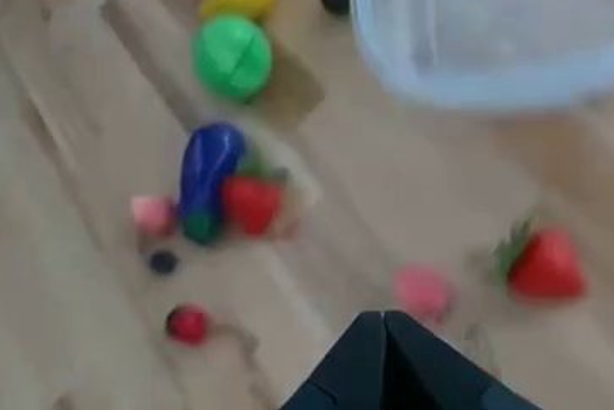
<question>If I crop the image to keep only what lies left of the gripper, will the small red strawberry near 186,320 still be in the crop?</question>
<answer>yes</answer>
<question>A robot computes the horizontal offset from the red toy strawberry near 538,257 to the small red strawberry near 186,320 in image pixels, with x increasing rightward. Is that offset positive or negative?</question>
<answer>negative</answer>
<question>Could a small rightward step, from the camera's view, help line the gripper up with the red toy strawberry near 538,257?</question>
<answer>yes</answer>
